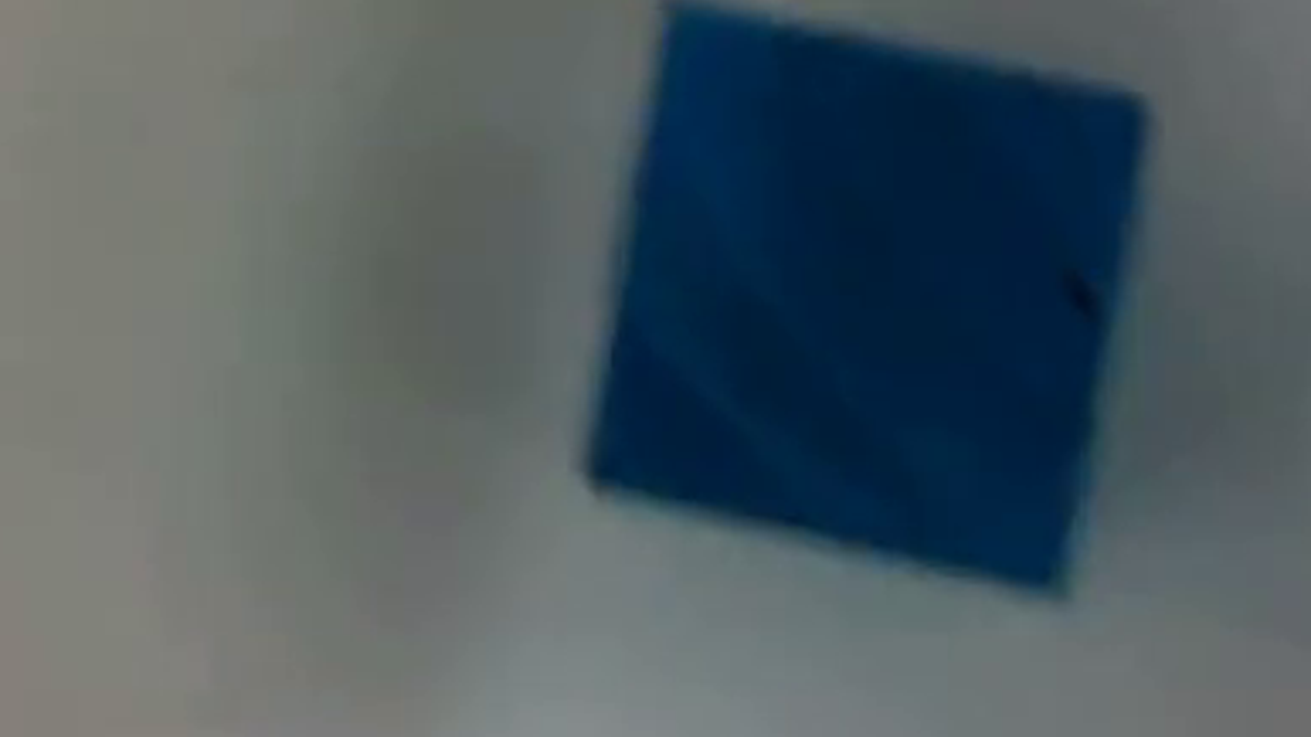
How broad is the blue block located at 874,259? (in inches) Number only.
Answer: 1.9
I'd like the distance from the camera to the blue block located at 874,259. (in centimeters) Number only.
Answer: 20.6
